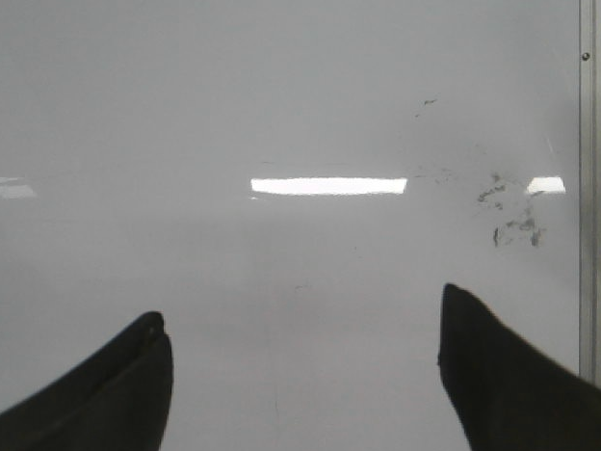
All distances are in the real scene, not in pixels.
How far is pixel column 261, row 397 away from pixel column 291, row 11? 31.0 centimeters
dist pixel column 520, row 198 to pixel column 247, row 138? 22.5 centimeters
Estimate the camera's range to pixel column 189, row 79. 37.2 centimeters
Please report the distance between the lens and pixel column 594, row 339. 39.3 centimeters
